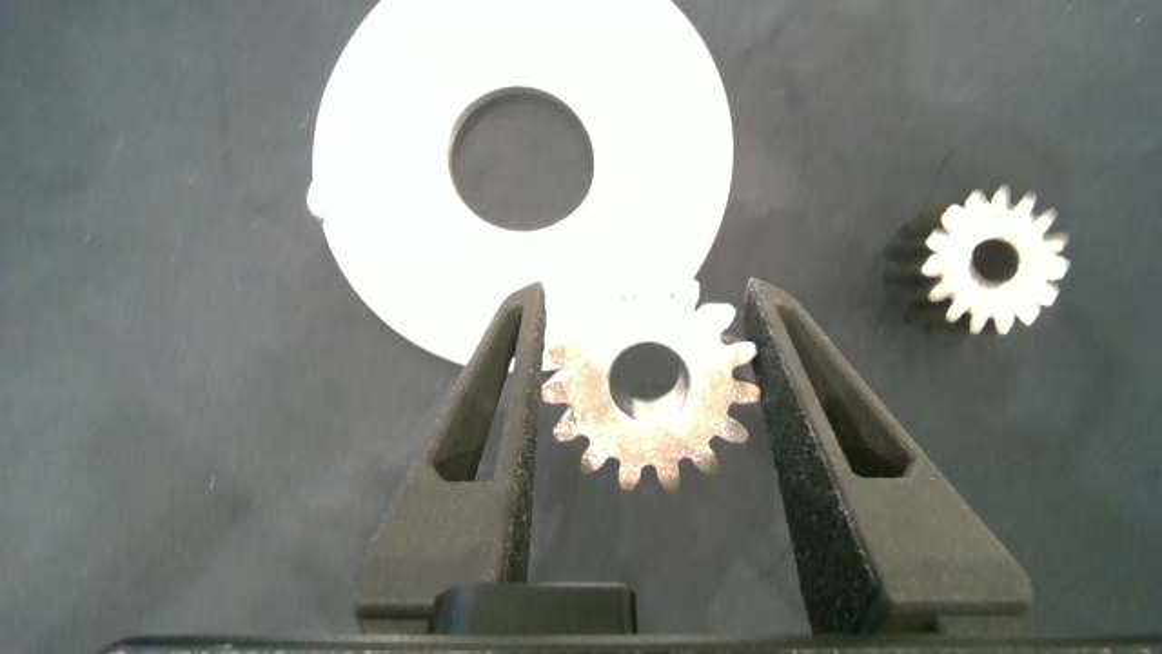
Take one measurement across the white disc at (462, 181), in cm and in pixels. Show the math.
Actual size ≈ 14.1 cm
Endpoints: (313, 181), (728, 181)
Size in pixels = 728 − 313 = 415 px
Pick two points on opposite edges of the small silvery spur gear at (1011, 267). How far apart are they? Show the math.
Actual size ≈ 4.2 cm
Endpoints: (934, 232), (1058, 289)
Size in pixels = √((1058 − 934)² + (289 − 232)²) = 136 px
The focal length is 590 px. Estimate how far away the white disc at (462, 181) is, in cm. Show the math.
Depth = focal length × actual size / size in pixels = 590 × 14.1 / 415 = 20.0 cm
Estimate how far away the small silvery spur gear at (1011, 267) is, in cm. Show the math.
Depth = focal length × actual size / size in pixels = 590 × 4.2 / 136 = 18.2 cm
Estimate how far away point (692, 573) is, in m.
0.21
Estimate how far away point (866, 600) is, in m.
0.07
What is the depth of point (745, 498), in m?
0.21
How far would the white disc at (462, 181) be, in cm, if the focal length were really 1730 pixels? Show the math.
Depth = focal length × actual size / size in pixels = 1730 × 14.1 / 415 = 58.8 cm
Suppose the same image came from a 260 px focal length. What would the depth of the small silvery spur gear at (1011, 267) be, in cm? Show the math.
Depth = focal length × actual size / size in pixels = 260 × 4.2 / 136 = 8.0 cm
